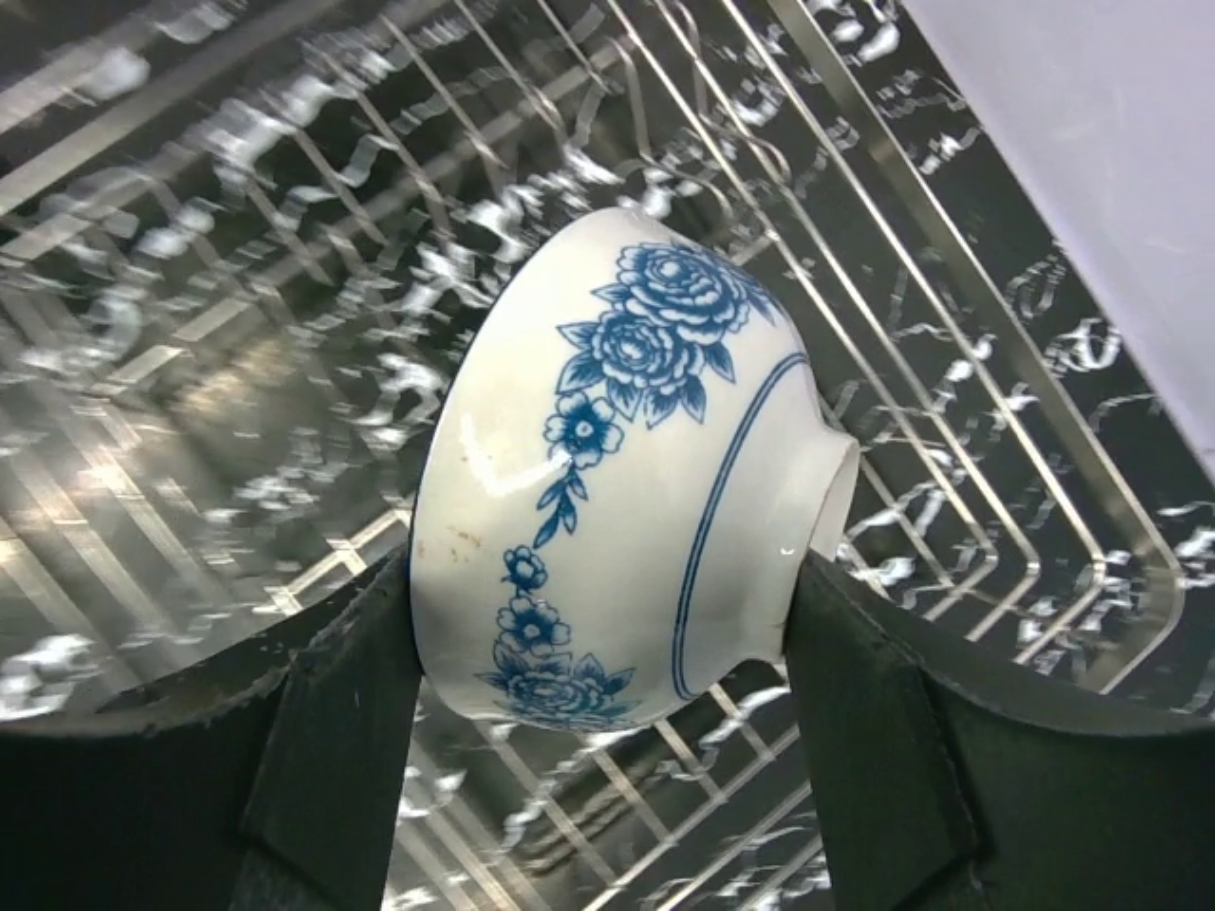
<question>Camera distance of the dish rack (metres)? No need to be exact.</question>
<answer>0.39m</answer>
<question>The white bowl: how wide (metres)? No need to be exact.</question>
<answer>0.07m</answer>
